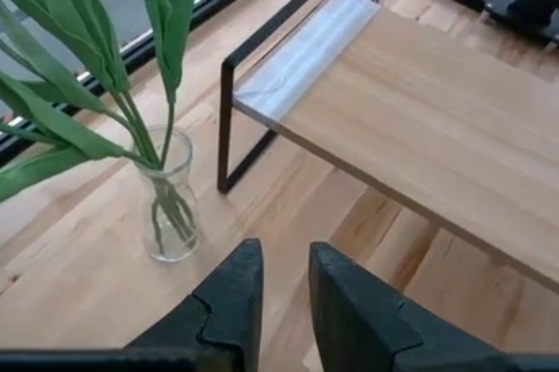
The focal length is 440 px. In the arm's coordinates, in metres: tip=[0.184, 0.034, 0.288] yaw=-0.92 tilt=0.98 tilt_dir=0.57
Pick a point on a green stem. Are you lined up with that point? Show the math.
Green stem: at (50, 141)
Where the gripper would land if lowered straight down: below the image
Offset right in the image ≈ -0.111 m
Offset up in the image ≈ 0.116 m
Image right, in the arm's axes = (cos(yaw), sin(yaw)) = (cos(-0.92), sin(-0.92)) = (0.606, -0.796)
Image up, in the arm's axes = (-sin(yaw), cos(yaw)) = (0.796, 0.606)
Move = offset right * image right + offset up * image up = -0.111 * (0.606, -0.796) + 0.116 * (0.796, 0.606) = (0.025, 0.159) m
New position = tip + move = (0.184, 0.034) + (0.025, 0.159) = (0.209, 0.193) m
Length of the move = sqrt(0.025^2 + 0.159^2) = 0.161 m
Lined up (within 0.02 m)? 0.161 >= 0.02, so no
